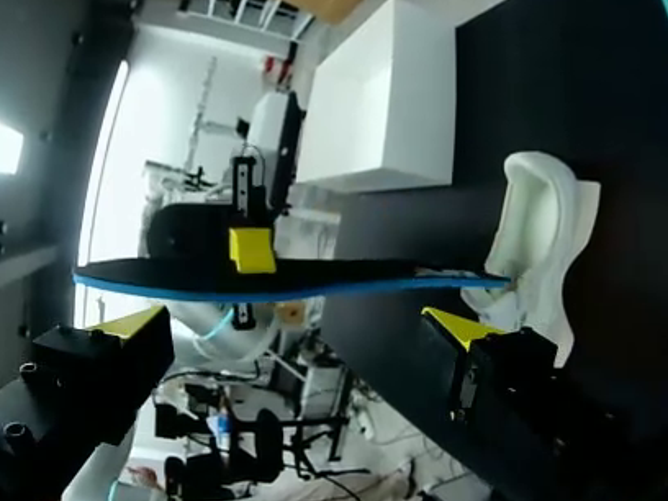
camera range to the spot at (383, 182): 0.61 metres
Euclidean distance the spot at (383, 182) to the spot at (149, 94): 4.72 metres
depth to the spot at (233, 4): 3.79 metres
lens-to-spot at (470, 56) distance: 0.49 metres
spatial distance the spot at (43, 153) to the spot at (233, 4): 3.42 metres
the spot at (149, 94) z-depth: 3.97 metres
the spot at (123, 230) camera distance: 4.15 metres
